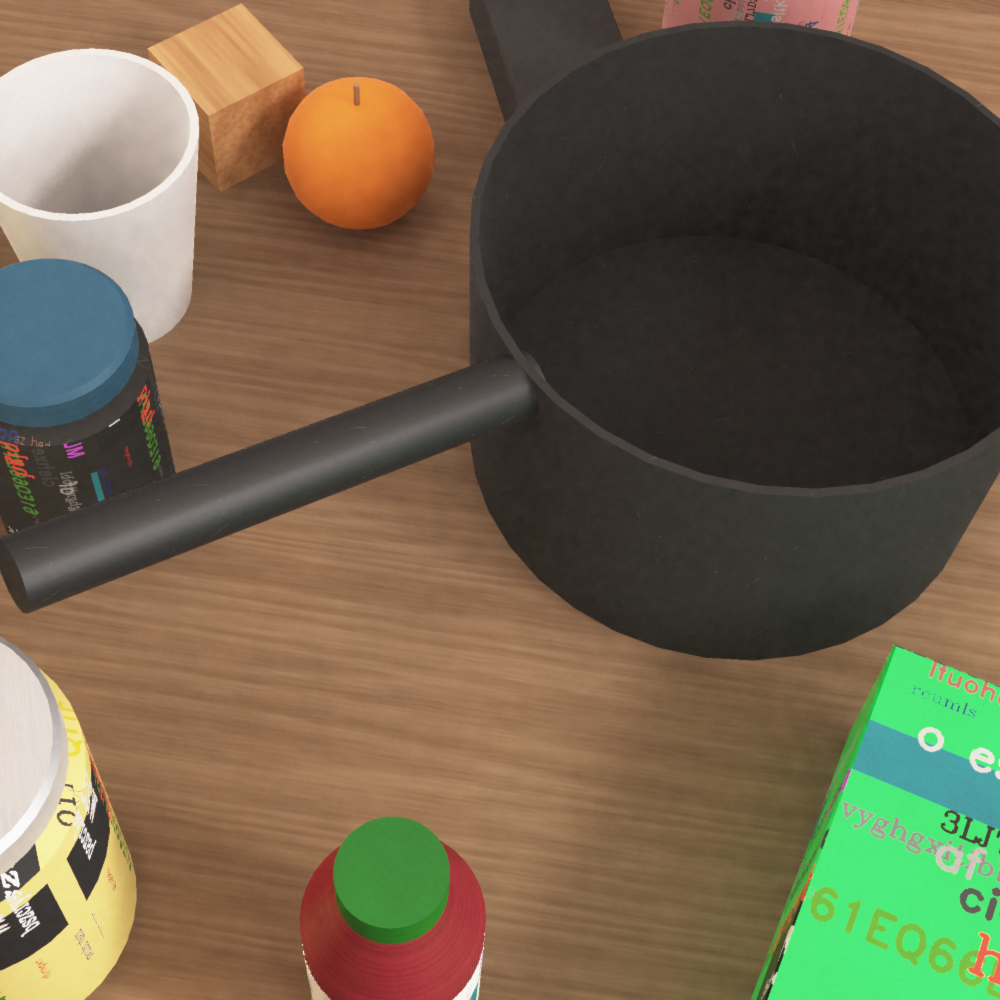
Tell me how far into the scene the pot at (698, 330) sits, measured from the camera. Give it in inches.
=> 27.3 inches
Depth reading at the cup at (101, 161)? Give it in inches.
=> 26.7 inches
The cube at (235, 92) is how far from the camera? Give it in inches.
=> 27.4 inches
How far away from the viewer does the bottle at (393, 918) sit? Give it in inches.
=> 17.6 inches
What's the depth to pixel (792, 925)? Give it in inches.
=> 19.9 inches
